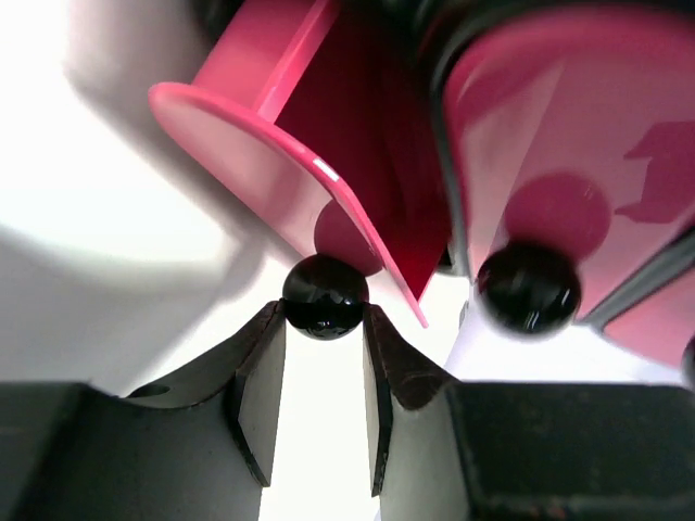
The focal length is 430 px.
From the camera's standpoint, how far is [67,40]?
3.35 inches

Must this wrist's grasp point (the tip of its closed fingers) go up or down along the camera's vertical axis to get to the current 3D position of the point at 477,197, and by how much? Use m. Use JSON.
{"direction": "up", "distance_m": 0.035}

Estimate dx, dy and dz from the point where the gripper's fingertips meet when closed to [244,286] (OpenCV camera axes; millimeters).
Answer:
(-32, -8, 18)

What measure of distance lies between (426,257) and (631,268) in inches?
4.21

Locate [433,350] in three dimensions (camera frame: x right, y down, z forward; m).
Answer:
(0.141, 0.128, 0.637)

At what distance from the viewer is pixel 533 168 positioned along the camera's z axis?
0.092m

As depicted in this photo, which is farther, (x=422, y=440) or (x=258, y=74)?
(x=258, y=74)

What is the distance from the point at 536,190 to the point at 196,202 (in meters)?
0.095

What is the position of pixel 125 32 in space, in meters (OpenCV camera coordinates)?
(-0.048, -0.052, 0.094)

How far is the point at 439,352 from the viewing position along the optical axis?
0.696 m

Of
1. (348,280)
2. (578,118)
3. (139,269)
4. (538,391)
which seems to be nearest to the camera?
(538,391)

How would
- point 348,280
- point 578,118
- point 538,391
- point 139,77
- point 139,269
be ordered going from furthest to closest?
point 348,280 > point 139,269 > point 139,77 > point 578,118 > point 538,391

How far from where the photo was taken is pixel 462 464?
0.130 feet

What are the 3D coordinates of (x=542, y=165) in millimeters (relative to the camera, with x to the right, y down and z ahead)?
(43, -21, 90)

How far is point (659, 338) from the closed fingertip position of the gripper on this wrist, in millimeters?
127

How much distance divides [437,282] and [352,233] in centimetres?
37.7

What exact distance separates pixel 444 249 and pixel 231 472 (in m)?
0.159

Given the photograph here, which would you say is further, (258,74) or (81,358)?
(81,358)

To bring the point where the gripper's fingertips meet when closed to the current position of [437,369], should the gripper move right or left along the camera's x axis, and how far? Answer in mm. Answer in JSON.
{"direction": "right", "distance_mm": 26}

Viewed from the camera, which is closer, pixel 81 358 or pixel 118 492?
pixel 118 492

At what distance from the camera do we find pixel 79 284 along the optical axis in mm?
106

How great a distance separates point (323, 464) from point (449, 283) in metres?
0.285

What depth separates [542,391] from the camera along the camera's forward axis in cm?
3.4

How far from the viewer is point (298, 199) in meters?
0.113

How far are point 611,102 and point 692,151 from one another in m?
0.017

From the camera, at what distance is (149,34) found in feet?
0.324

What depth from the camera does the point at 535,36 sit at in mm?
64
